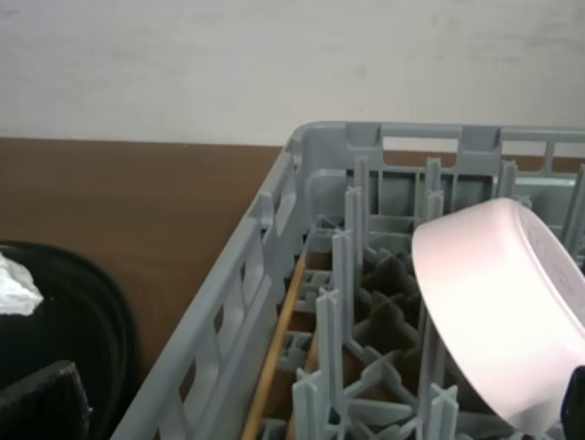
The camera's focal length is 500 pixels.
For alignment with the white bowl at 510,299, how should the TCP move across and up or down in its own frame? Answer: Right: 8.2 cm, down: 5.3 cm.
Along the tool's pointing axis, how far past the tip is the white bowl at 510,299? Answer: Approx. 10.5 cm.
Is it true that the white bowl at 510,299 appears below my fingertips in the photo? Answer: No.
